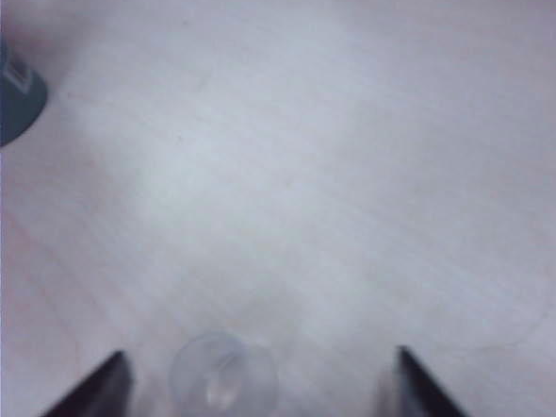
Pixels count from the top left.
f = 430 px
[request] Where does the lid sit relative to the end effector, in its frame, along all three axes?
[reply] Left by 0.6 inches / down by 1.2 inches / forward by 0.5 inches.
